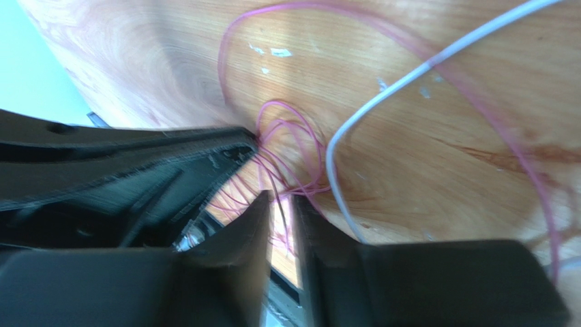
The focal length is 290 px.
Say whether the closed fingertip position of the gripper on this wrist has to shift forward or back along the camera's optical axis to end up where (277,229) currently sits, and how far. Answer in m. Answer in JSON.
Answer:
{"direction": "forward", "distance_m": 0.051}

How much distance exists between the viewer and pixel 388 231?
114 millimetres

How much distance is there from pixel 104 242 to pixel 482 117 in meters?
0.150

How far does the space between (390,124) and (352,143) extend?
1.8 centimetres

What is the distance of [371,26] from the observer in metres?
0.071

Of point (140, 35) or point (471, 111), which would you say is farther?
point (140, 35)

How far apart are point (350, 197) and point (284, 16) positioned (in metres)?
0.071

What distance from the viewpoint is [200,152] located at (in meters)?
0.127

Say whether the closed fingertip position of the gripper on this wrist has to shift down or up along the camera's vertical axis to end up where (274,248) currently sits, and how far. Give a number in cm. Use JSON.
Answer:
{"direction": "down", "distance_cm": 5.2}

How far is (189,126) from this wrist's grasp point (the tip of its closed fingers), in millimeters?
97

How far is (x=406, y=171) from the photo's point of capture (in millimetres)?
90

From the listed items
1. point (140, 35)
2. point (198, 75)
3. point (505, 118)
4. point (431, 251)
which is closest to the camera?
point (431, 251)

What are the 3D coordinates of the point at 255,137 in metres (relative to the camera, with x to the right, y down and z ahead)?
(-0.016, -0.012, 0.146)

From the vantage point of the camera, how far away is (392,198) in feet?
0.332

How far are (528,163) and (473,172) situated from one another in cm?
1.2

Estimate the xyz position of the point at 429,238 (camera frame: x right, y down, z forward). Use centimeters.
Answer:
(4.9, 2.6, 10.0)

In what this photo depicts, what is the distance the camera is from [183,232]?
6.05 inches

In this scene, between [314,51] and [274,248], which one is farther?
[274,248]

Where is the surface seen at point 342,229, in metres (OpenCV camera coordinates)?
(0.017, 0.021, 0.091)

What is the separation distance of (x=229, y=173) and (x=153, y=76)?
105mm

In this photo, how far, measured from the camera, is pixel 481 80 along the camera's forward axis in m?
0.061

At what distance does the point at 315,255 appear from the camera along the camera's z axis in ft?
0.267

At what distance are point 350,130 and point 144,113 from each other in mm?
237

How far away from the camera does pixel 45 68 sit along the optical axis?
498mm

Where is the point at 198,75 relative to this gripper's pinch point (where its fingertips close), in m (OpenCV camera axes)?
(-0.044, -0.061, 0.001)

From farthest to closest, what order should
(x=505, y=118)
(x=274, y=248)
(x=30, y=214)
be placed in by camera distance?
(x=274, y=248) → (x=30, y=214) → (x=505, y=118)

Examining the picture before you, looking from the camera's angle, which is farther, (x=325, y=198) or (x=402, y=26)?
(x=325, y=198)
